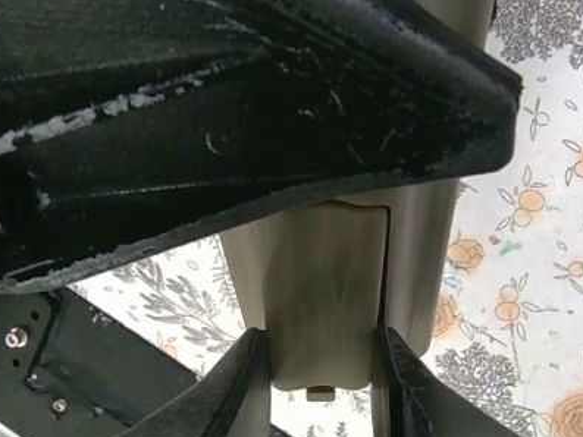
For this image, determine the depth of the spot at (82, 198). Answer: about 9.7 centimetres
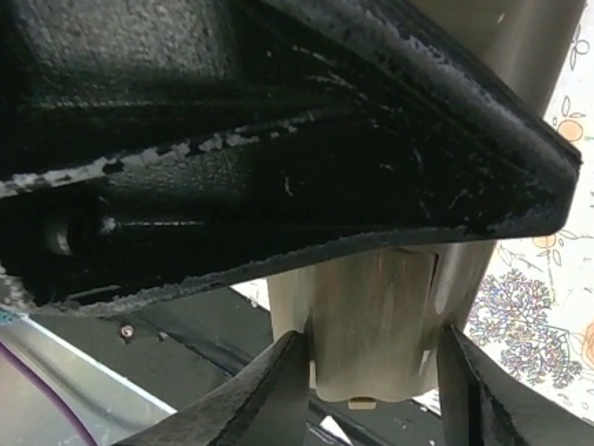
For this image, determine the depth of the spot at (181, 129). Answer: about 7.5 centimetres
